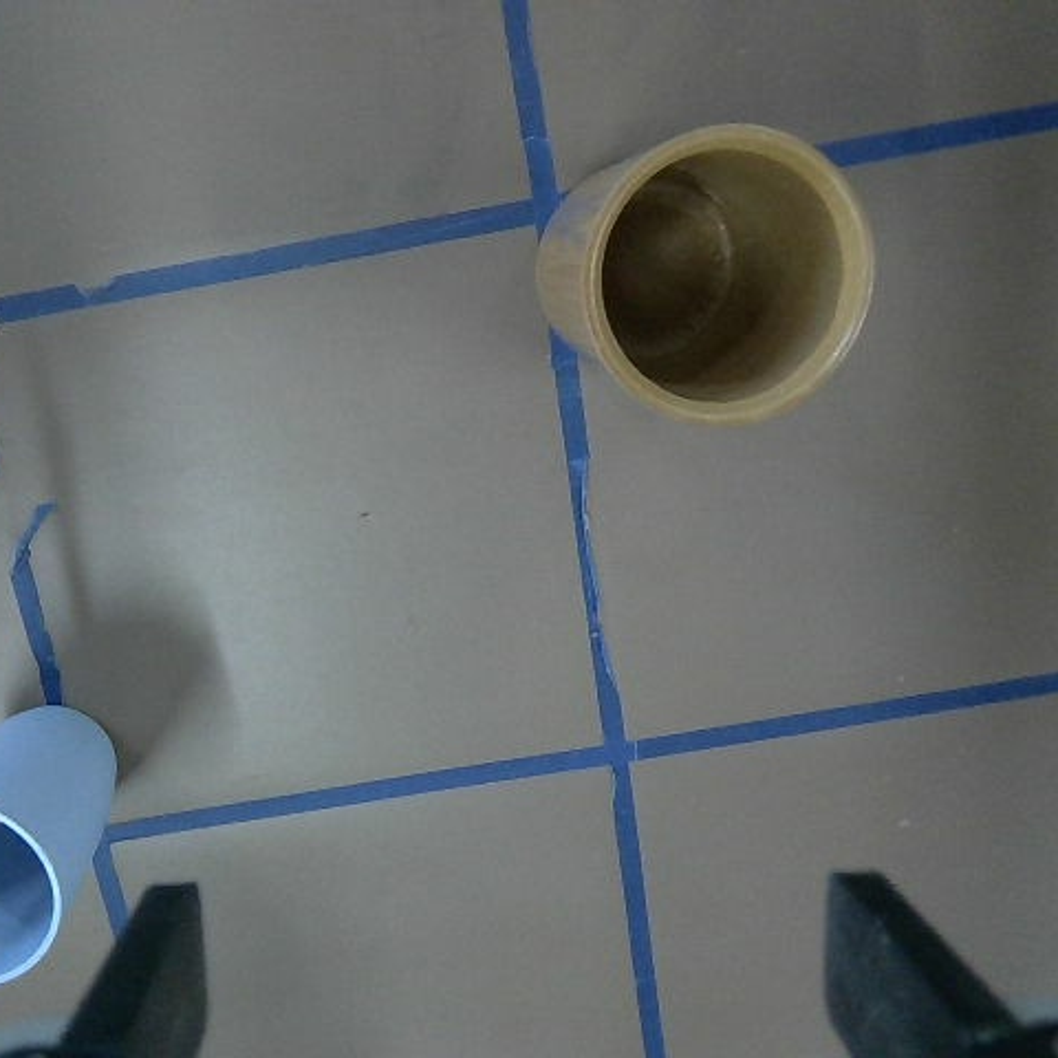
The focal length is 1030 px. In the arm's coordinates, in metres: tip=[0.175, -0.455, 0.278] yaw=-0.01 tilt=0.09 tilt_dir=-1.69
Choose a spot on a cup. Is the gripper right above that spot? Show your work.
Cup: at (704, 265)
Going straight down, the gripper lands at: (466, 534)
Error right in the image ≈ 0.093 m
Error up in the image ≈ 0.108 m
Image right, in the arm's axes = (cos(yaw), sin(yaw)) = (cos(-0.01), sin(-0.01)) = (1.000, -0.010)
Image up, in the arm's axes = (-sin(yaw), cos(yaw)) = (0.010, 1.000)
Move = error right · image right + error up · image up = 0.093 · (1.000, -0.010) + 0.108 · (0.010, 1.000) = (0.094, 0.107) m
New position = tip + move = (0.175, -0.455) + (0.094, 0.107) = (0.269, -0.348) m
Distance to move = √(0.094² + 0.107²) = 0.142 m
Lined up (within 0.02 m)? 0.142 ≥ 0.02, so no
